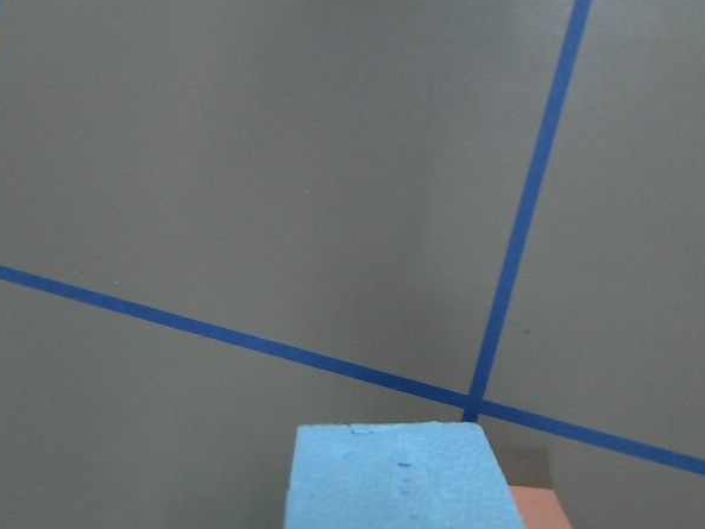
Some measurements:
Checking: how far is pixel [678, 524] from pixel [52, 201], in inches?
~18.9 inches

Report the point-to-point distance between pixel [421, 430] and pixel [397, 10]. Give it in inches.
~11.6 inches

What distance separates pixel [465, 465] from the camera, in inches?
~5.2 inches

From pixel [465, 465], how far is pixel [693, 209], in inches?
~11.4 inches

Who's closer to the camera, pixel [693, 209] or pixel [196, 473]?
Pixel [693, 209]

